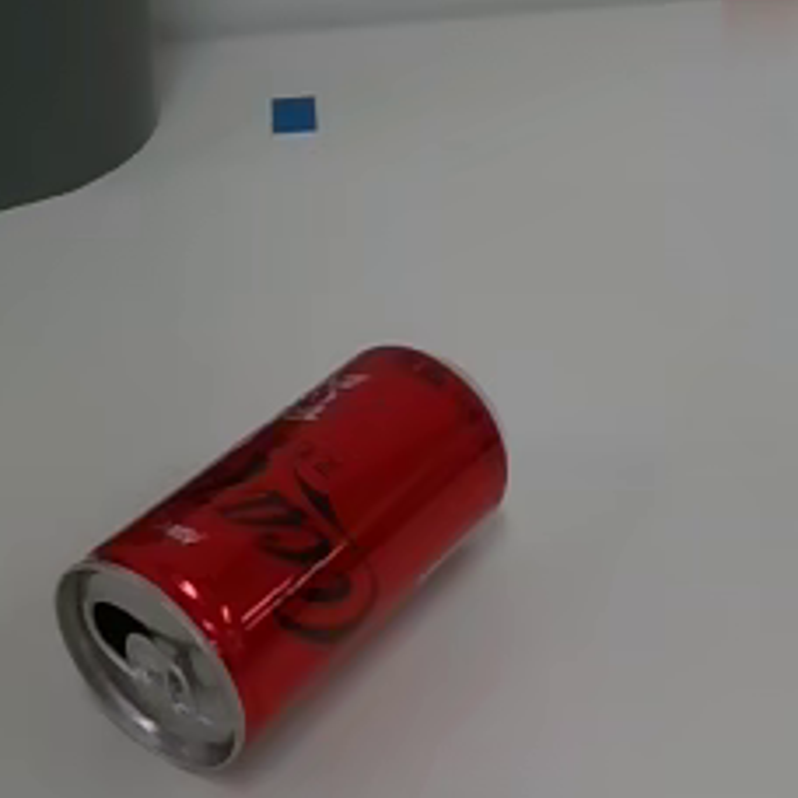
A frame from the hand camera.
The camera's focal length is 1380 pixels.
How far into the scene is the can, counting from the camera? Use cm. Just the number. 28.4
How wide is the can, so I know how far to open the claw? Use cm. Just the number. 5.0
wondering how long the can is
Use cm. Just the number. 11.3
